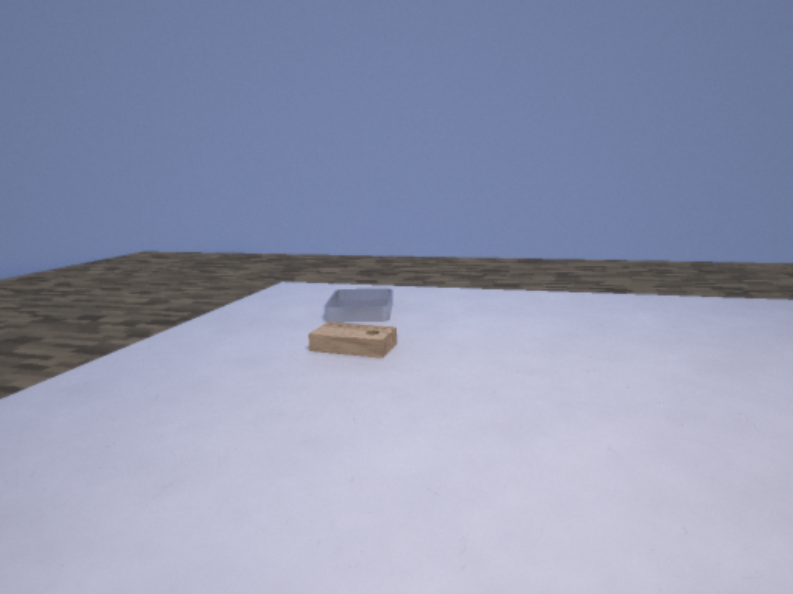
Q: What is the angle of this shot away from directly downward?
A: Approx. 76 degrees
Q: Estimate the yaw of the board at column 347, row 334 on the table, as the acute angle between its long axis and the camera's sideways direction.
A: Approx. 19 degrees
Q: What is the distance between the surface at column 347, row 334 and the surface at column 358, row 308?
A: Approx. 11cm
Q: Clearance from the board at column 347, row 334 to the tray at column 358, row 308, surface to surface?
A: Approx. 6cm
